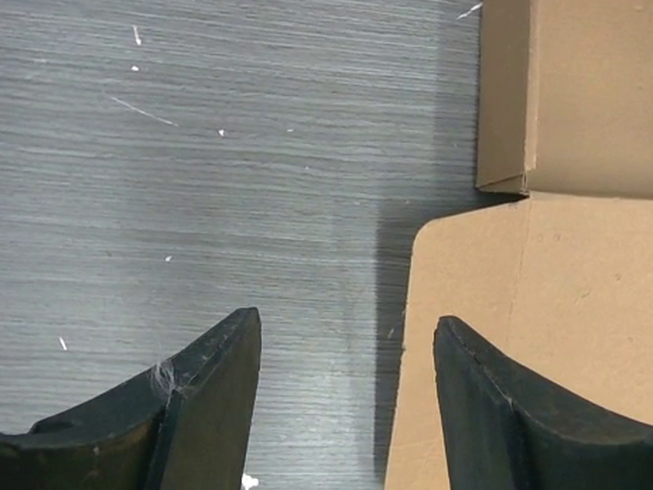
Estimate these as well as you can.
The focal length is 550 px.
Prompt: The spot at pixel (556, 189) — depth?
Response: 31.3 cm

Prompt: How far is the spot at pixel (583, 431) from where the picture was taken?
Response: 6.9 cm

Prompt: What distance is the spot at pixel (362, 218) from the camera at?
Response: 30.5 cm

Prompt: What's the distance from my viewpoint to the spot at pixel (602, 269)?
Response: 25.4 cm

Prompt: Estimate how far from the lens the spot at pixel (526, 331) is.
Response: 25.9 cm

Prompt: How far is the spot at pixel (12, 228) away from the spot at pixel (602, 269)?
Response: 29.5 cm

